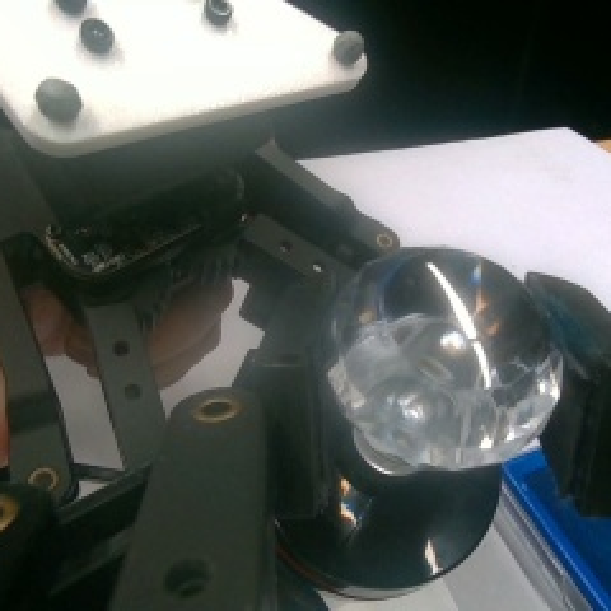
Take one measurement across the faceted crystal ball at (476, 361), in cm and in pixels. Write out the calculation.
Physical span ≈ 3.4 cm
Endpoints: (329, 361), (561, 361)
Span in pixels = 561 - 329 = 232 px
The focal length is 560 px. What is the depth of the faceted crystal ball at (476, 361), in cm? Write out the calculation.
Distance from the camera = focal length * physical span / span in pixels = 560 * 3.4 / 232 = 8.2 cm
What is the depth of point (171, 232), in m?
0.126
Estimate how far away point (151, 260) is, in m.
0.126
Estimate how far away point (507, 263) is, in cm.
37.6
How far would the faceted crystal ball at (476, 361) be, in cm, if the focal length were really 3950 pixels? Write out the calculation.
Distance from the camera = focal length * physical span / span in pixels = 3950 * 3.4 / 232 = 57.9 cm
